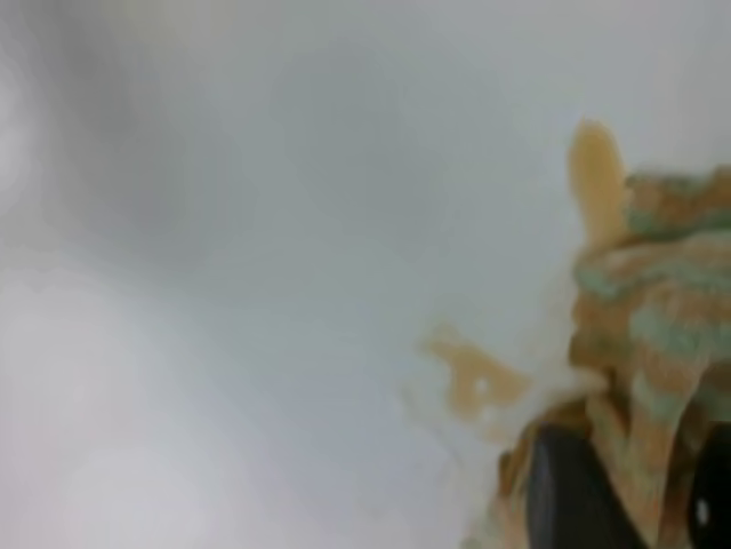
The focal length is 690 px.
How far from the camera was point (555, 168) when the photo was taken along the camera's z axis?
0.191 m

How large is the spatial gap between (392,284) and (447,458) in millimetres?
55

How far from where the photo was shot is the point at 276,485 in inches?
9.07

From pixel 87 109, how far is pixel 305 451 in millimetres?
129

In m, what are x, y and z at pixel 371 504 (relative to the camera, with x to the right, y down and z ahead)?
(0.006, 0.067, 0.222)

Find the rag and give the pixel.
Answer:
(640, 332)

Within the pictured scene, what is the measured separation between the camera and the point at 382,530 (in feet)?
0.731

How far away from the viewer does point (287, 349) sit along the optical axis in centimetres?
22.2

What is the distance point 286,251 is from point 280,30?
6.5 cm

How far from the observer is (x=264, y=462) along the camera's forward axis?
0.755ft

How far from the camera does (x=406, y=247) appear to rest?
0.680 ft

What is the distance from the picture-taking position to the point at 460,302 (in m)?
0.204

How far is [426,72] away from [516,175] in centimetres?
3.9

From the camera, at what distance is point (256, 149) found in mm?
214

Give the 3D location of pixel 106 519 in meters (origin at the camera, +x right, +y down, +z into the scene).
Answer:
(-0.087, 0.079, 0.247)
